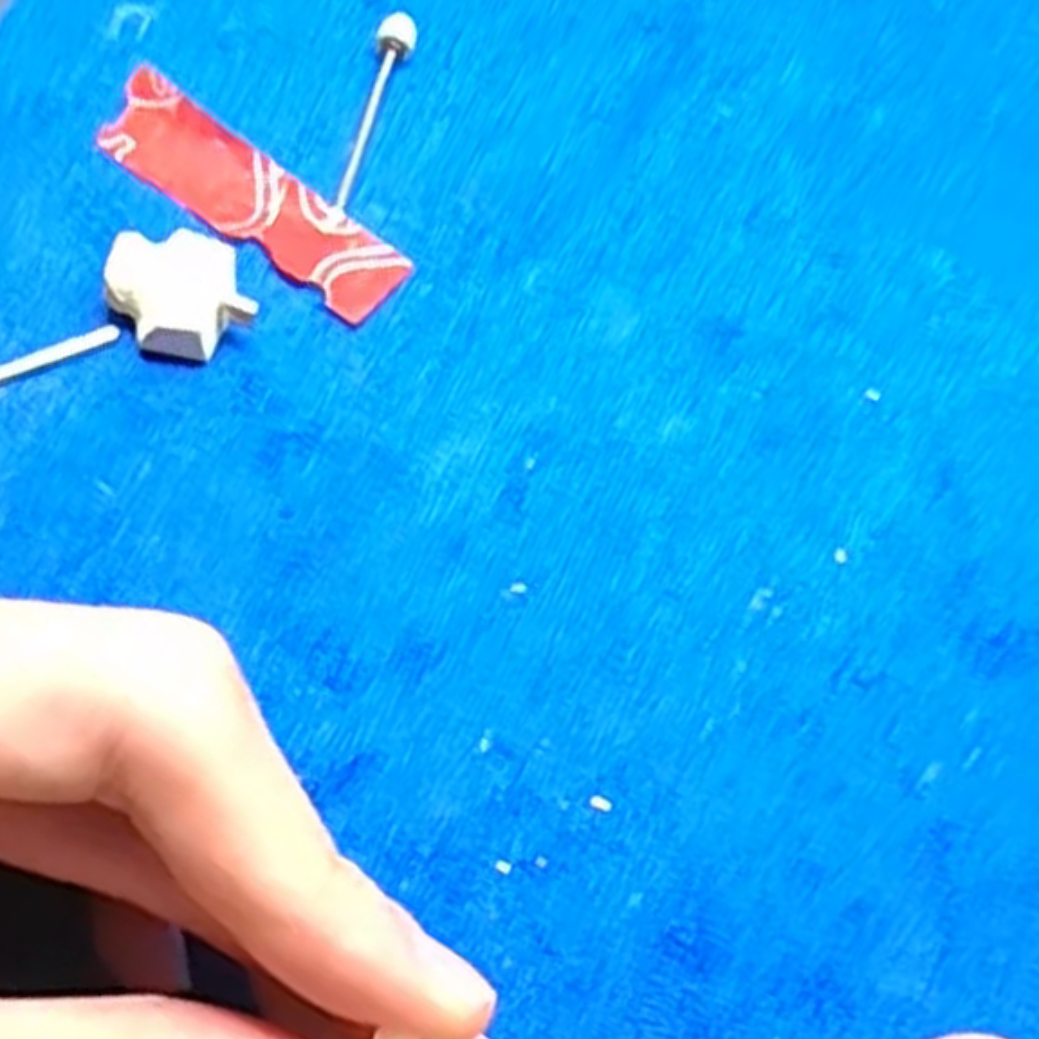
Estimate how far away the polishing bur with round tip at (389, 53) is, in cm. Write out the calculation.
Endpoints: (397, 10), (346, 211)
Actual span ≈ 3.5 cm
Span in the image = √((397 - 346)² + (211 - 10)²) = 207 px
Focal length ≈ 1410 px
Depth = focal length · actual span / span in the image = 1410 · 3.5 / 207 = 23.8 cm
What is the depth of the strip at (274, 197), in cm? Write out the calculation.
Endpoints: (124, 91), (394, 294)
Actual span ≈ 5.6 cm
Span in the image = √((394 - 124)² + (294 - 91)²) = 338 px
Depth = focal length · actual span / span in the image = 1410 · 5.6 / 338 = 23.4 cm
